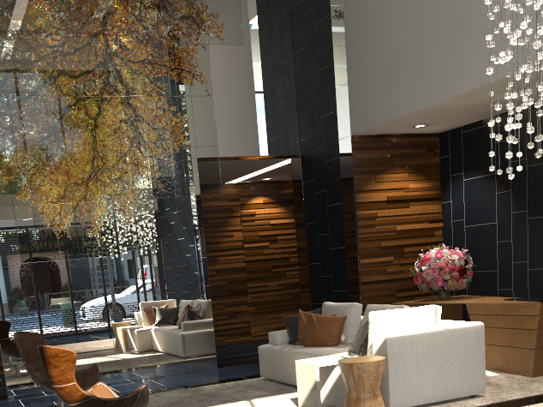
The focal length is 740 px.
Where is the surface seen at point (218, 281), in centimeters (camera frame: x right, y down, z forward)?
(-93, 135, 1328)

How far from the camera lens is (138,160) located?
8959 mm

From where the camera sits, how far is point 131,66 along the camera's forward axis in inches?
357

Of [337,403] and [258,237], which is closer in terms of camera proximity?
[337,403]

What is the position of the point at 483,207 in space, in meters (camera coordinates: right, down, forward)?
(2.57, 0.07, 9.38)

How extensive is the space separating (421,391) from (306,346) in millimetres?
1993

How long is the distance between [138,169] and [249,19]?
2934mm

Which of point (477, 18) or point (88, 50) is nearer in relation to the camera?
point (477, 18)

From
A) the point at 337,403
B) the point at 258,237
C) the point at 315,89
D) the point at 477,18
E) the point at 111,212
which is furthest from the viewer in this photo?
the point at 258,237

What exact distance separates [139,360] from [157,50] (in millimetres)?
3727

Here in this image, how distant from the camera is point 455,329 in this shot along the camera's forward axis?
6.46 meters

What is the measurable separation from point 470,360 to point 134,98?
487 centimetres

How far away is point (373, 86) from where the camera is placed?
9.19m

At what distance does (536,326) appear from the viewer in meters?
7.40

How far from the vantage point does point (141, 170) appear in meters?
8.96

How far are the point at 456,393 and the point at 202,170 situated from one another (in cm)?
429

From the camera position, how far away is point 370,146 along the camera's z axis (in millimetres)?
9754

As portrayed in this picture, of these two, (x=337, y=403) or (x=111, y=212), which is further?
(x=111, y=212)

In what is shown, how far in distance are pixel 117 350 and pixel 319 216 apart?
10.8 feet

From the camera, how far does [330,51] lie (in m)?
10.1

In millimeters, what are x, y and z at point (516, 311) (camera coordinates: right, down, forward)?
(2524, 1086, 7671)

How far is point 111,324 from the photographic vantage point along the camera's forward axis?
950cm

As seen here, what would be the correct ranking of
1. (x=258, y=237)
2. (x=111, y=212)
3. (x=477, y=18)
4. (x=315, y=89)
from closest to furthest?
(x=477, y=18), (x=111, y=212), (x=315, y=89), (x=258, y=237)
